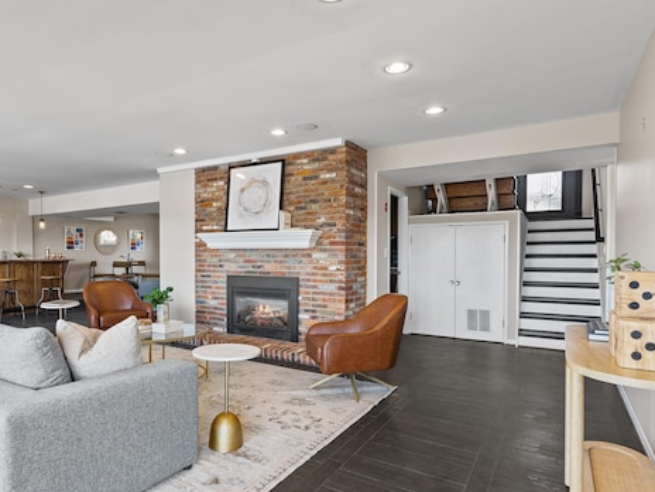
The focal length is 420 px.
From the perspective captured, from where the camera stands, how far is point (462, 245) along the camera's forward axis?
6.14 m

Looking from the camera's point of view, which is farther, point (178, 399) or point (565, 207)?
point (565, 207)

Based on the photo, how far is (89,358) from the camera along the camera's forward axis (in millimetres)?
1963

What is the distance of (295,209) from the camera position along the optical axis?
5.08 m

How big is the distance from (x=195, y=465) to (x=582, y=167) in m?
5.24

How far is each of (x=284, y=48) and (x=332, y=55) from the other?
0.33 meters

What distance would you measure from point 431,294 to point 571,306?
68.5 inches

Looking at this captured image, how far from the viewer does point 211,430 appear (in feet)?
8.31

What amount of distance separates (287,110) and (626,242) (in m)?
3.06

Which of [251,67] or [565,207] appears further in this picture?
[565,207]

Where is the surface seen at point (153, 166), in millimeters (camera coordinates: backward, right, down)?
(-5926, -2586, -1176)

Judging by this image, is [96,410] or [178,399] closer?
[96,410]

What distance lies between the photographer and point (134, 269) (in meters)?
11.8

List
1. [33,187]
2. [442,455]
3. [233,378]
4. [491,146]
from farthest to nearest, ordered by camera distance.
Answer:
[33,187], [491,146], [233,378], [442,455]

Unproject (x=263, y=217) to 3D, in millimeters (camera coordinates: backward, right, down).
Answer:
(-5165, -823, -359)

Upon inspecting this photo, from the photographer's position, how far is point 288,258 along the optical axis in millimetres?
5127

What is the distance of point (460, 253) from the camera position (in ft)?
20.2

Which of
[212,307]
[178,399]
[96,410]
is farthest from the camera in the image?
[212,307]

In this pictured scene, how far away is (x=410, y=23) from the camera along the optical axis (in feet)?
8.03

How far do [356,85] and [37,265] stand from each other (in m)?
8.31

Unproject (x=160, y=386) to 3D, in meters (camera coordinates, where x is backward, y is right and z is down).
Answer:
(-2.05, -0.87, 0.72)

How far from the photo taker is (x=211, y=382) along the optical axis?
148 inches

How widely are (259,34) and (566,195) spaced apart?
7585 mm
